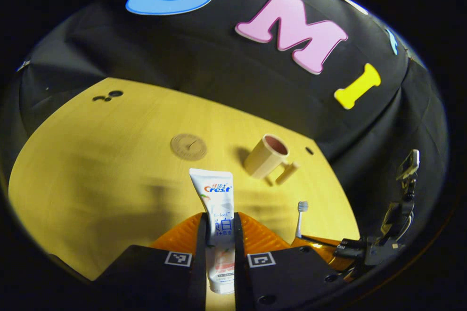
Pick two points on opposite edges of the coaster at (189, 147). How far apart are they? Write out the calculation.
Real size ≈ 9.4 cm
Opposite edges: (170, 147), (207, 147)
Size in pixels = 207 − 170 = 37 px
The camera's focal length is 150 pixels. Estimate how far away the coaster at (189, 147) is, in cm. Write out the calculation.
Distance = focal length × real size / size in pixels = 150 × 9.4 / 37 = 38.1 cm
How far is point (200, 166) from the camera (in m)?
0.34
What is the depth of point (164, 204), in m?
0.24
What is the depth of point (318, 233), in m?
0.31
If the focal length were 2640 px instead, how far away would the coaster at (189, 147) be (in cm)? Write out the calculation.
Distance = focal length × real size / size in pixels = 2640 × 9.4 / 37 = 670.7 cm
